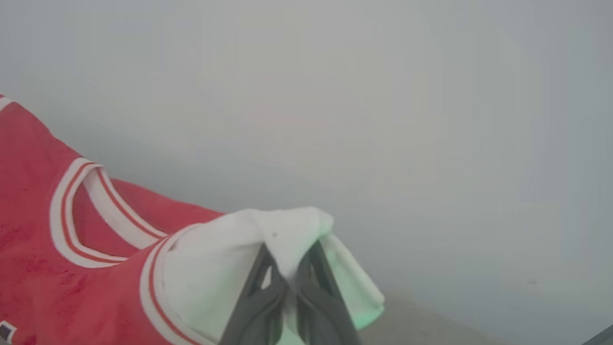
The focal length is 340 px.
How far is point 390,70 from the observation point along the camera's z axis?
0.31 m

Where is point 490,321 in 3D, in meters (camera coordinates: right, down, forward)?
(0.244, 0.198, 0.456)

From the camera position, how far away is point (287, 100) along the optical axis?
35.7 cm

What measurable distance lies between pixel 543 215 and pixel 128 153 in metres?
0.51

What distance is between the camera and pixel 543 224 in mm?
359

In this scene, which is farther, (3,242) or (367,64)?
(367,64)

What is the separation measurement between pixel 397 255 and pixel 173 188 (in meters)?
0.32

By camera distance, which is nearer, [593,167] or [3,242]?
[3,242]

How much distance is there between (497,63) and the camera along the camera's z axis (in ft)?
0.95

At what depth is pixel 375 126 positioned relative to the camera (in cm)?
34.7

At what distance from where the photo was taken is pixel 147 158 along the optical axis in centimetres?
46.5

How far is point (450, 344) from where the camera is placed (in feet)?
0.98

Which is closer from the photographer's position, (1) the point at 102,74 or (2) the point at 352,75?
(2) the point at 352,75

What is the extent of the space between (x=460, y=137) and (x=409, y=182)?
0.07 m

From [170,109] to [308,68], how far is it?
0.18 metres

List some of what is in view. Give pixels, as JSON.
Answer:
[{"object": "grey metal bracket", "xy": [611, 339]}, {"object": "jersey", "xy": [3, 214]}]

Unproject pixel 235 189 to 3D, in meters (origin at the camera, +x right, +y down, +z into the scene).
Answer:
(-0.096, 0.023, 0.449)

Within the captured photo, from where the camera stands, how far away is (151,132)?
17.18 inches
